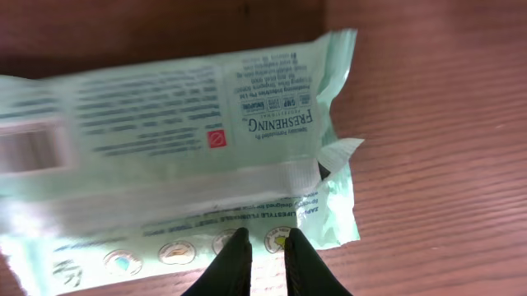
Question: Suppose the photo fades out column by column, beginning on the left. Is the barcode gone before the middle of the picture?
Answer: Yes.

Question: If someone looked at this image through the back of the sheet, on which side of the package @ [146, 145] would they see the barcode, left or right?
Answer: Right.

